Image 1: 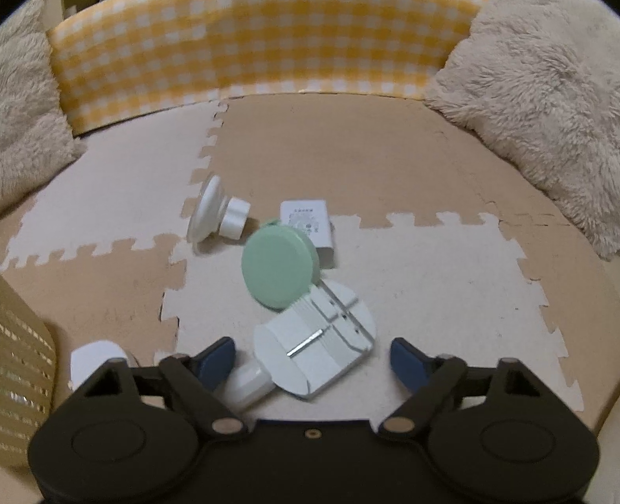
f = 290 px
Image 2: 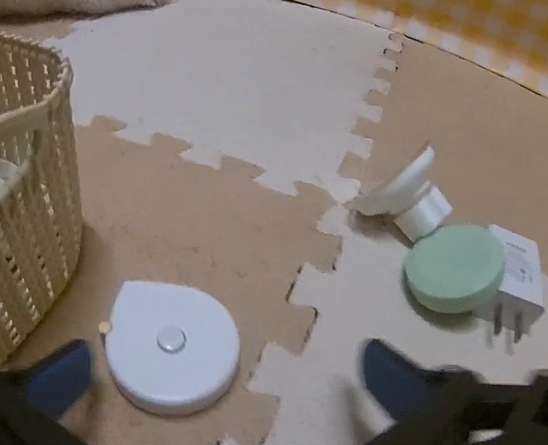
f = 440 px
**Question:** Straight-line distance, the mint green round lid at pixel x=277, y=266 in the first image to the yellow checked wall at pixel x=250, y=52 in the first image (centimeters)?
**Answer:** 34.6

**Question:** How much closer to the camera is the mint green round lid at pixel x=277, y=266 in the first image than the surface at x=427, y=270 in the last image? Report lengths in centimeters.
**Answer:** 3.4

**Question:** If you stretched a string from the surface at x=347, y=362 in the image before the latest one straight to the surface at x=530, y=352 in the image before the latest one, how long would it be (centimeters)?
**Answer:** 14.1

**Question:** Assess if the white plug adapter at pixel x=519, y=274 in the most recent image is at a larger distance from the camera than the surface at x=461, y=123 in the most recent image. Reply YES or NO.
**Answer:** NO.

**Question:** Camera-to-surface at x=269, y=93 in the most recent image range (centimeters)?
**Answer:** 32.0

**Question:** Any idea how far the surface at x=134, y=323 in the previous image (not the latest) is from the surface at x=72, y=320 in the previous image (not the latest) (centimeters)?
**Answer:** 6.8

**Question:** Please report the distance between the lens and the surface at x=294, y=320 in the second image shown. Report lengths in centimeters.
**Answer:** 19.6

